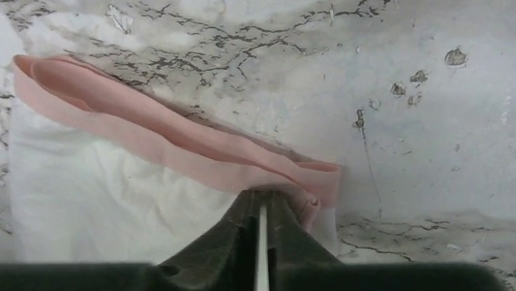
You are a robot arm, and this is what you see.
(1) Would the centre of the photo get closer to the pink edging at pixel (70, 91) if the pink edging at pixel (70, 91) were nudged slightly leftward?
Solution: no
(2) If you swept your gaze across the photo from one side edge to the other, which edge, right or left, should you start from to reach the pink edging at pixel (70, 91) as early as possible?
Solution: left
